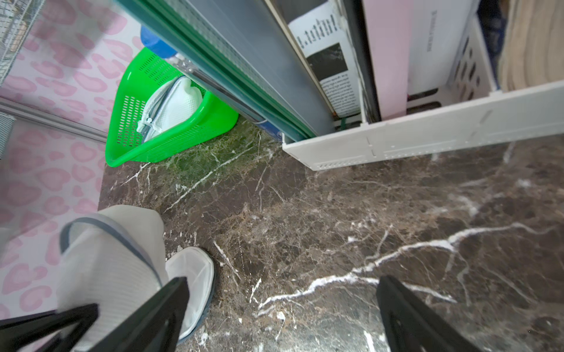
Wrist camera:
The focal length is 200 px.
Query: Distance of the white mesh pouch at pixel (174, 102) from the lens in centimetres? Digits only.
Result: 43.4
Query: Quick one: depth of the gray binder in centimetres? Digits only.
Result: 12.5
